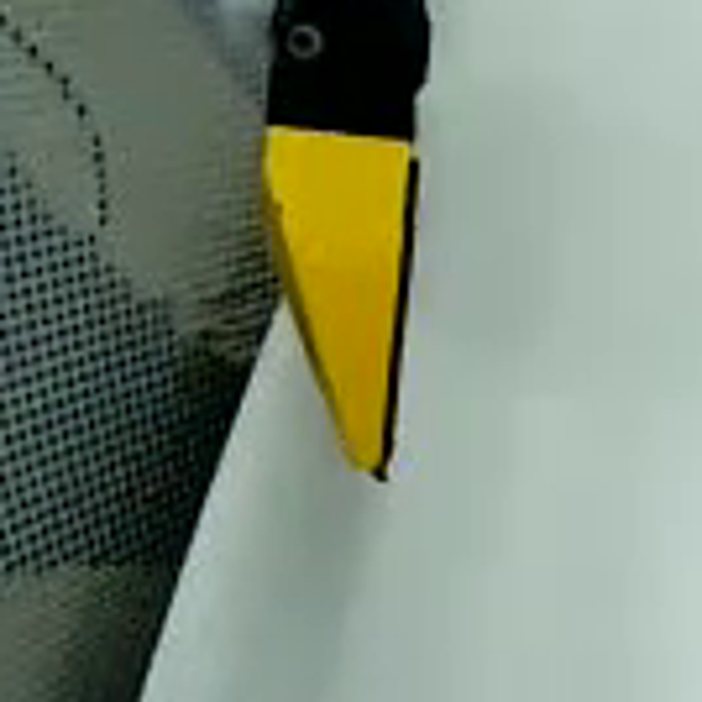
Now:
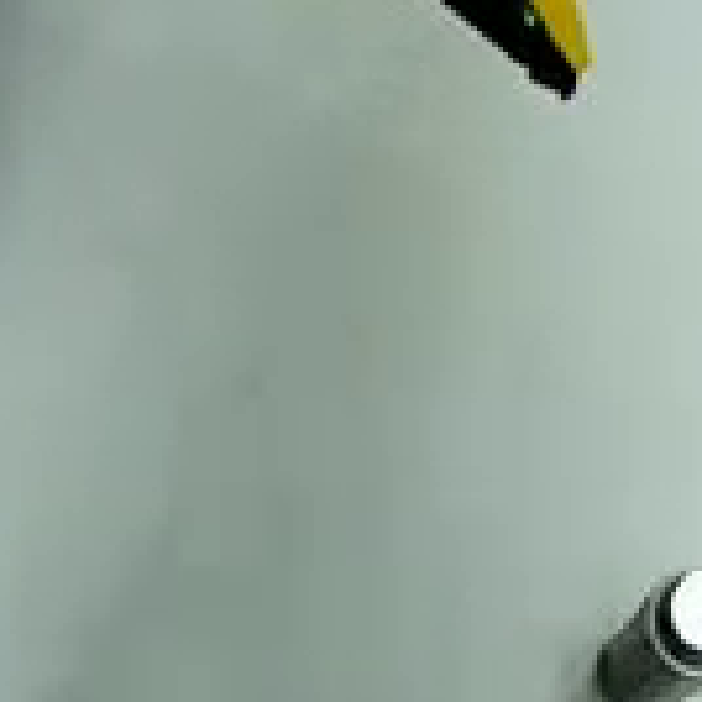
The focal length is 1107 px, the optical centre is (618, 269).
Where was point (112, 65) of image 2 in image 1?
[622, 123]
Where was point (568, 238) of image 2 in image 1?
out of view
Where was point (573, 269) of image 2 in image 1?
out of view
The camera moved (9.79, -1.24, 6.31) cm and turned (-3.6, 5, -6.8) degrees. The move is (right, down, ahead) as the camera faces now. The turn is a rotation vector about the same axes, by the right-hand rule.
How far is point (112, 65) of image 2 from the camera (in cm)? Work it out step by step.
In image 1: (622, 123)
Lens distortion: too large to triangulate
Estimated depth: about 23.4 cm
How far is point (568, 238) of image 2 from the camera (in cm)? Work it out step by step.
In image 1: out of view, so can't triangulate
Estimated depth: about 22.9 cm
